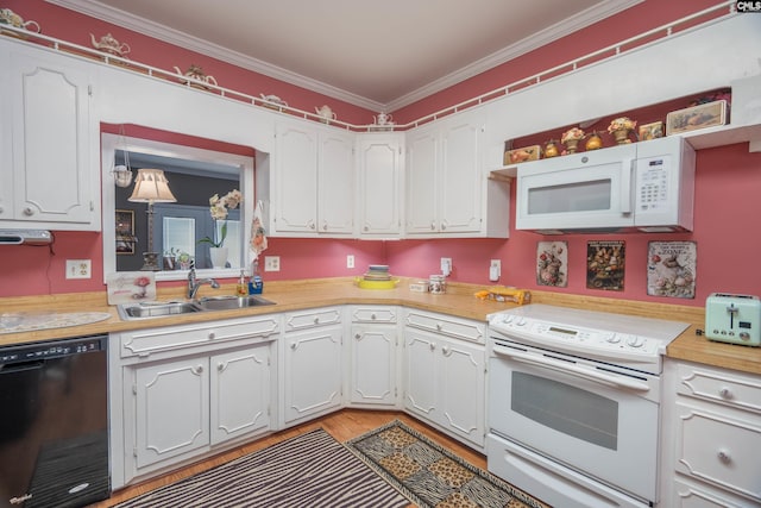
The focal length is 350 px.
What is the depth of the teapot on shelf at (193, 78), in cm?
245.9
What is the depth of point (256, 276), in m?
2.699
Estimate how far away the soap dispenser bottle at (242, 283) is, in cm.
268.2
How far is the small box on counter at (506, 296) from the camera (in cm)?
245.5
